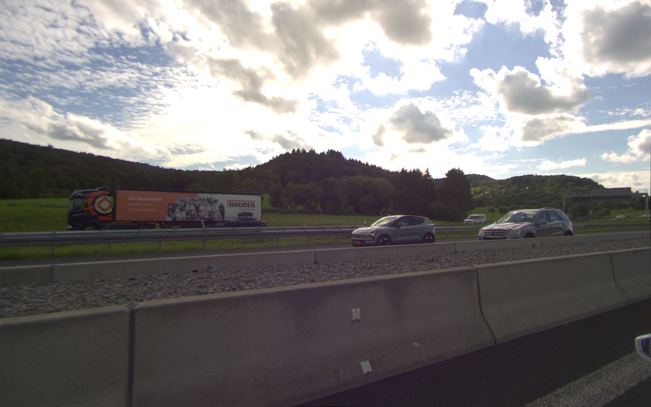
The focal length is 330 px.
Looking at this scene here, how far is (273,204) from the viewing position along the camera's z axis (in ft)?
123

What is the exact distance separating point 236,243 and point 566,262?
15.3m

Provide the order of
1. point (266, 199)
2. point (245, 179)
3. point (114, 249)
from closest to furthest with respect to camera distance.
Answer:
point (114, 249), point (266, 199), point (245, 179)

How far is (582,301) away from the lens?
16.1 ft

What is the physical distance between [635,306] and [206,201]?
32766mm

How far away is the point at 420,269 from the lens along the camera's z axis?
15.8 feet

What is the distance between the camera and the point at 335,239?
20458 millimetres

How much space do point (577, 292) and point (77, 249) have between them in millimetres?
17059

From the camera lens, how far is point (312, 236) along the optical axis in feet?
77.5

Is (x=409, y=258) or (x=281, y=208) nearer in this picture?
(x=409, y=258)

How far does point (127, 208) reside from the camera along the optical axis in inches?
1151

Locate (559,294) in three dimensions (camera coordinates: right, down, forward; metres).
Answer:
(3.25, 1.20, 4.68)

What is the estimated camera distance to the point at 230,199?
34646 mm

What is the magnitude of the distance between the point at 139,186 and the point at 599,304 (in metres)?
32.6

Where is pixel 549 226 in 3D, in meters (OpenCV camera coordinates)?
(8.97, 0.80, 13.55)

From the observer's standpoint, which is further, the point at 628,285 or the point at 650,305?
the point at 628,285

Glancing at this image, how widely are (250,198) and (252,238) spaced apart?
15901mm

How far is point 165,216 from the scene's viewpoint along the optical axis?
101ft

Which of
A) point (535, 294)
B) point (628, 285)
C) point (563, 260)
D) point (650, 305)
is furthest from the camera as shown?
point (628, 285)

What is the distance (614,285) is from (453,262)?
2.81 meters

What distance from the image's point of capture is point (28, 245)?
53.0 feet

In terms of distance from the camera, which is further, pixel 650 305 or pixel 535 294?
pixel 650 305

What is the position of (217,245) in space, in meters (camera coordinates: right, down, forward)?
(-5.77, 1.97, 17.38)
